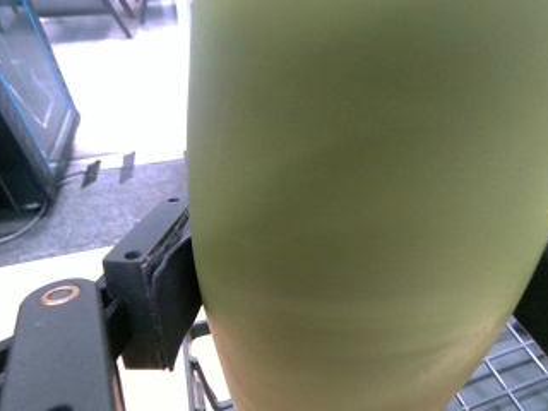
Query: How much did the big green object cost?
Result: Can't tell from the photo.
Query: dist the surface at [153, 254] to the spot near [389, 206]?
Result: About 5 cm.
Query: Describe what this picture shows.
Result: A large, smooth, yellowish-green rounded object fills much of the view next to a black gripper finger, with a wire grid below and a grey floor in the background.
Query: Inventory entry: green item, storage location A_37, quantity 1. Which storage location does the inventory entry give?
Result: The storage location given is A_37.
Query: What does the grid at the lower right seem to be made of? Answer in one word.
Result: Metal
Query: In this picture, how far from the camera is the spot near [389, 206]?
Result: About 5 cm.
